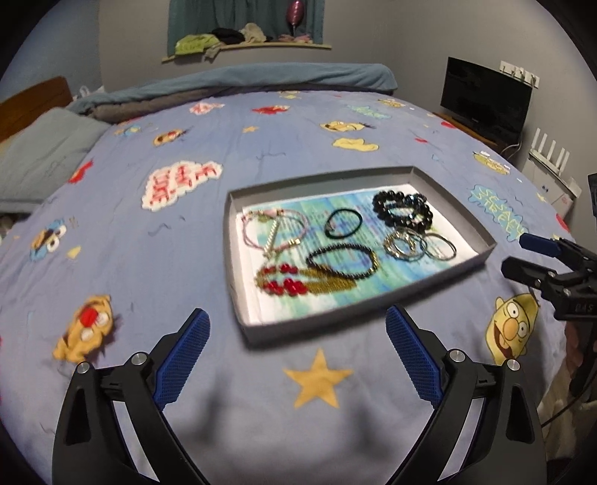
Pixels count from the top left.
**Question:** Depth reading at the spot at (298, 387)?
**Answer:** It's about 15.5cm away.

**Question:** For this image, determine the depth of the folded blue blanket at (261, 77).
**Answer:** It's 89.7cm away.

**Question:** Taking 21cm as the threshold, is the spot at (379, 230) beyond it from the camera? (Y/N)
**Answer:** Y

